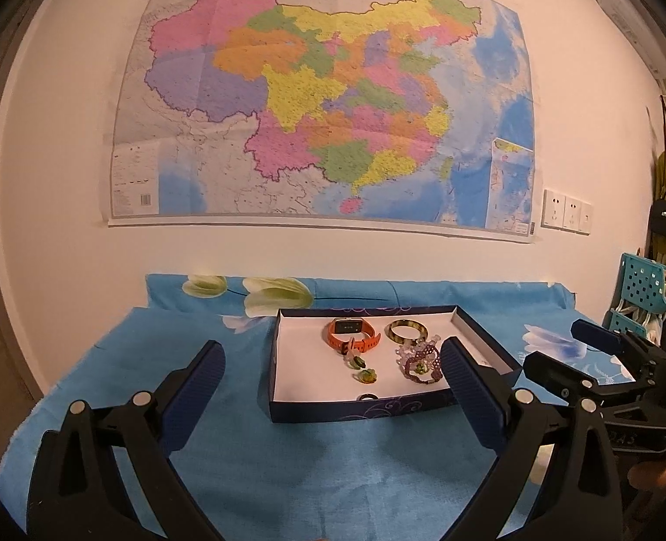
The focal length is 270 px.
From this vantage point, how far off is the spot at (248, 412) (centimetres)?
Somewhere near 23.1 cm.
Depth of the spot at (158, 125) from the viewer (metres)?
0.366 m or so.
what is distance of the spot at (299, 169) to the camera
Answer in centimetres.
Around 41.8 cm.
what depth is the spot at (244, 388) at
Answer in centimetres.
Approximately 26.4 cm.
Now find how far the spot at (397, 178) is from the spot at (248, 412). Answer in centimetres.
Straight line: 40.9 cm.
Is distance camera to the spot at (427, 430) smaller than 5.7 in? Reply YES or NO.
NO.
